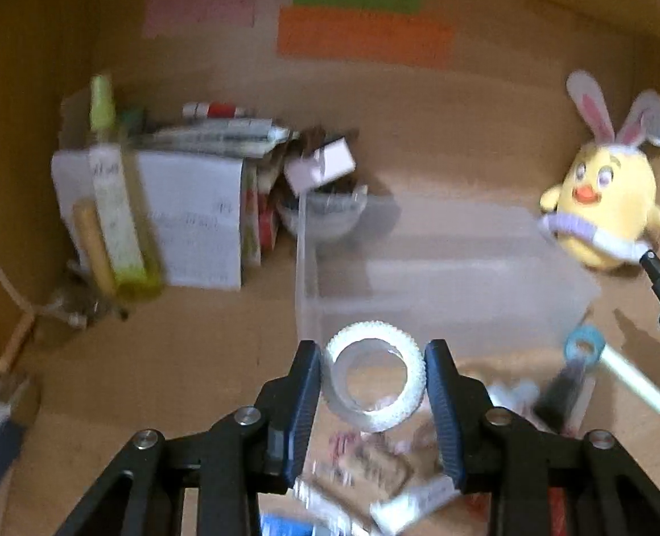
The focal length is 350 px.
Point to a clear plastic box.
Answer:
[449, 282]

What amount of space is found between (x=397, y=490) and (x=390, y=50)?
0.43 meters

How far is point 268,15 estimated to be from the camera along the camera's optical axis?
32.3 cm

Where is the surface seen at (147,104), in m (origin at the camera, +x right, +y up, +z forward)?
(-0.242, 0.206, 0.371)

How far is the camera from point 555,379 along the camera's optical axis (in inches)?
9.13

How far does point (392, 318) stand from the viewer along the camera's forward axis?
0.23 metres

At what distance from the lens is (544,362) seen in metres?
0.27

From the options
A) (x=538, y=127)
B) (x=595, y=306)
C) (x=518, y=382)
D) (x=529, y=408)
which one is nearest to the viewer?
(x=529, y=408)

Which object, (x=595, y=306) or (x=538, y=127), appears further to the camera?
(x=538, y=127)

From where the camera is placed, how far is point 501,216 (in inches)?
14.34

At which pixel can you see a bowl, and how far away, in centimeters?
(324,214), 35.5 centimeters

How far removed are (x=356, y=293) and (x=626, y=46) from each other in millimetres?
550

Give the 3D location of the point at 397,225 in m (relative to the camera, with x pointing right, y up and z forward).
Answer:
(0.072, 0.046, 0.366)

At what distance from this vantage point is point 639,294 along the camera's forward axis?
341mm

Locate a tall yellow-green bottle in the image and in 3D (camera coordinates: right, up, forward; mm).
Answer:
[113,202], at (-193, 55, 262)

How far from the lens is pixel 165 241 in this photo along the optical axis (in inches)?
12.78

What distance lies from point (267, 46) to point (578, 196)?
0.43 meters

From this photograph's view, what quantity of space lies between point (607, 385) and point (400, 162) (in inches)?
14.21

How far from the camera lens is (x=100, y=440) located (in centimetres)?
19.6

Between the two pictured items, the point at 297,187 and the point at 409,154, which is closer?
the point at 297,187
